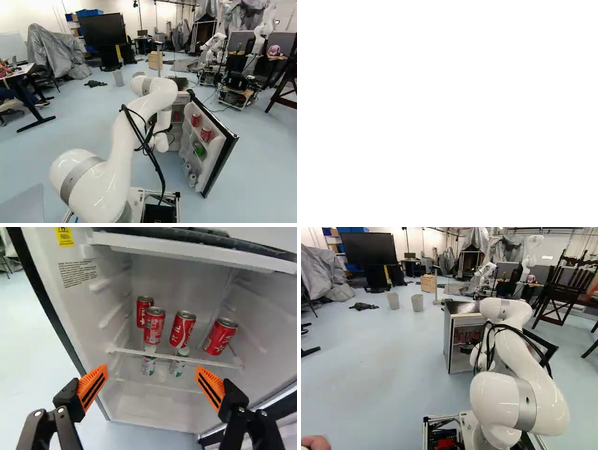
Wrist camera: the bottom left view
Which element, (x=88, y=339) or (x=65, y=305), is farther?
(x=88, y=339)

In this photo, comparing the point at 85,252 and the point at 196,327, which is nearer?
the point at 85,252

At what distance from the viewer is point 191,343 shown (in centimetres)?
60.1

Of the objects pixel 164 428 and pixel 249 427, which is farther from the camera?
pixel 164 428

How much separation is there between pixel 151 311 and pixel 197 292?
269 millimetres

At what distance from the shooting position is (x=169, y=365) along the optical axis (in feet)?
1.713

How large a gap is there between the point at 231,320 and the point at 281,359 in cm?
13.6

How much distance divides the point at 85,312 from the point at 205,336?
518 millimetres

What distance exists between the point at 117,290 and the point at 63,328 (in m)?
0.204

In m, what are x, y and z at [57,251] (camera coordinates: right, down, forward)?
(-0.119, -0.114, 0.131)

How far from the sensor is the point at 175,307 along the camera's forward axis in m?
0.498

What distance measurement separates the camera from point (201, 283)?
0.429 metres

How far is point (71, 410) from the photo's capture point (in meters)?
0.103

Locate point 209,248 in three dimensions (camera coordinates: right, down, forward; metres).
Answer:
(0.084, -0.143, 0.163)

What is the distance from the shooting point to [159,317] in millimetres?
290

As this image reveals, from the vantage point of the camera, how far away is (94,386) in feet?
0.449

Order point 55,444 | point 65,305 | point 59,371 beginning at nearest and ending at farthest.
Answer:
point 65,305, point 55,444, point 59,371

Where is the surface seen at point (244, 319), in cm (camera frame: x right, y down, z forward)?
(27.6, -7.3, 33.3)

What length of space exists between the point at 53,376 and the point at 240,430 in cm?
86.0

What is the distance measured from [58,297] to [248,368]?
0.437 meters

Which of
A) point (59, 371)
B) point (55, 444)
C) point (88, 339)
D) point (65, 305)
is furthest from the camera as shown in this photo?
point (59, 371)

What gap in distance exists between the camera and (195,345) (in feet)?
1.972

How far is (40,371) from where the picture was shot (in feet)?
2.126
